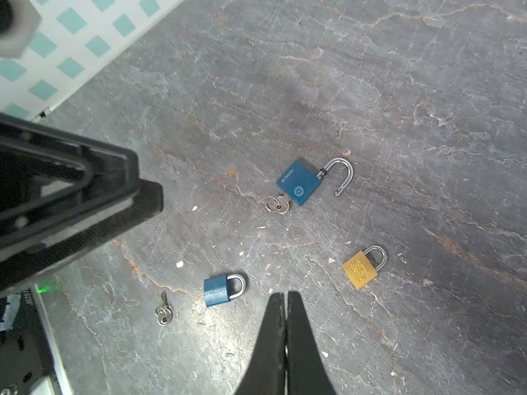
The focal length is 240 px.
Guess the length of the small blue padlock located at <216, 289>. A rough figure will do. Reply in plain English.
I'd say 42 mm.
What is the distance between the camera and the gold padlock located at <360, 271>? A rough figure will do. Reply in plain English.
228 mm or so.
